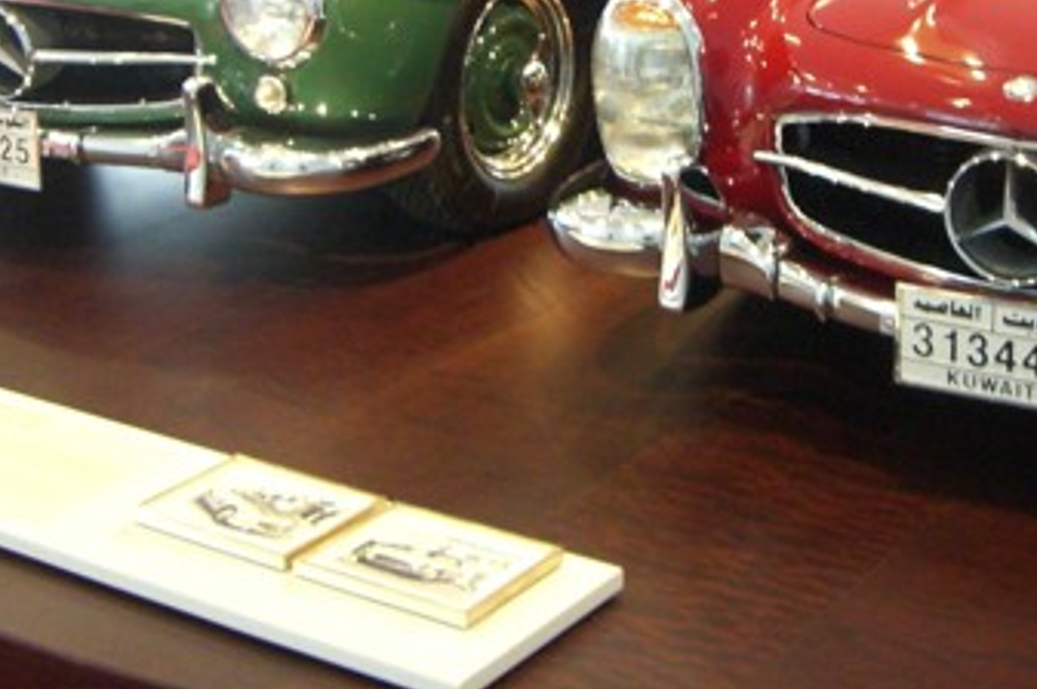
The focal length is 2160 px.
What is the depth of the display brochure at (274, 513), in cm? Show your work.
Edge pixels: (135, 521), (383, 502)
Physical size ≈ 36.9 cm
Apparent size = √((383 - 135)² + (521 - 502)²) = 249 px
Distance from the camera = focal length · physical size / apparent size = 2160 · 36.9 / 249 = 320.1 cm
